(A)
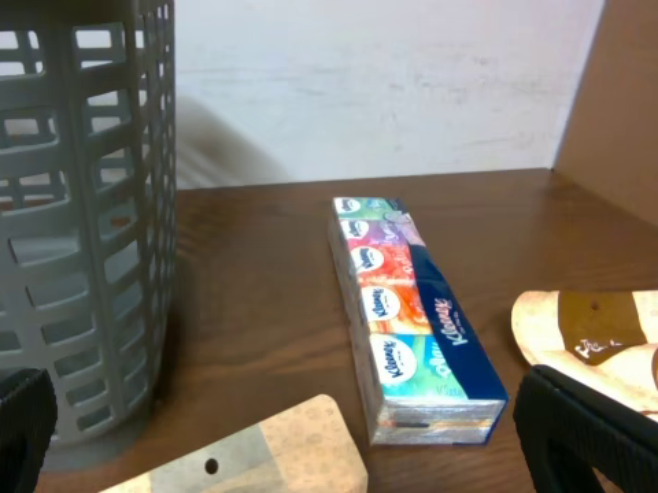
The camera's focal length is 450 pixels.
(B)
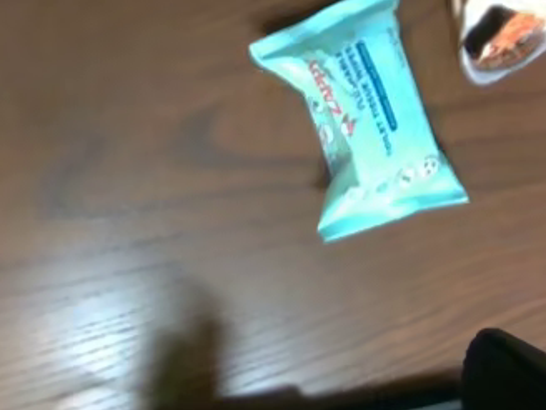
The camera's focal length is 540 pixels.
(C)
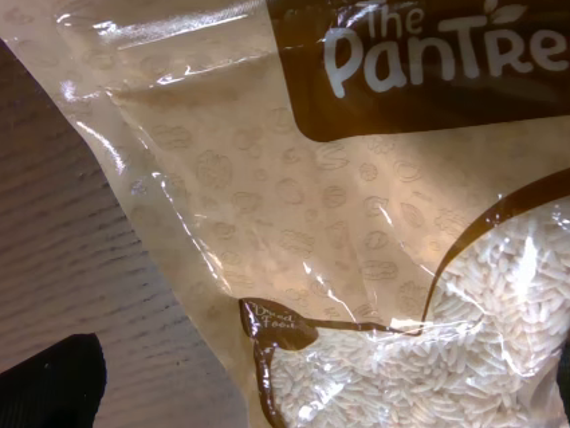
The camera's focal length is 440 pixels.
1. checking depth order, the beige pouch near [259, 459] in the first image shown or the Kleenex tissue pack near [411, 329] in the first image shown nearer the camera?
the beige pouch
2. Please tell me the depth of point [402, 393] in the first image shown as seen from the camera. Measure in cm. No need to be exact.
26 centimeters
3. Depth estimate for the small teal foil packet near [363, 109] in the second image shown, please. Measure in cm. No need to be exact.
29 centimeters
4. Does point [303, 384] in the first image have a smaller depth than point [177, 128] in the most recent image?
no
